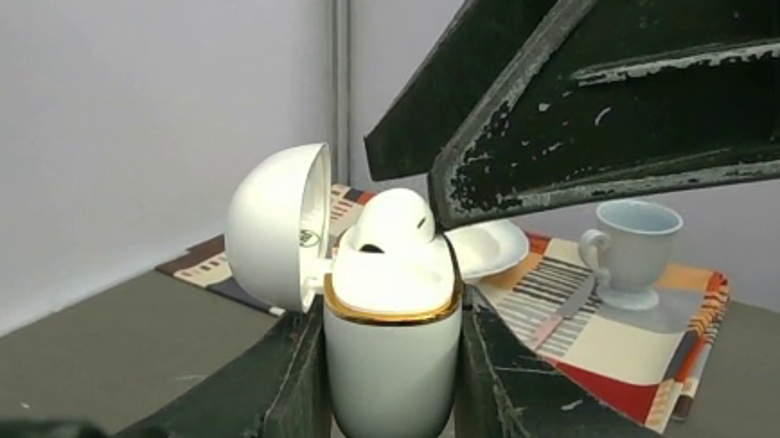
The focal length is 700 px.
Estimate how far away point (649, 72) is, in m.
0.13
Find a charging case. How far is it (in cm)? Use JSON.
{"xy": [392, 306], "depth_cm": 10.8}
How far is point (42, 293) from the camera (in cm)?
73.1
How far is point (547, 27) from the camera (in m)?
0.13
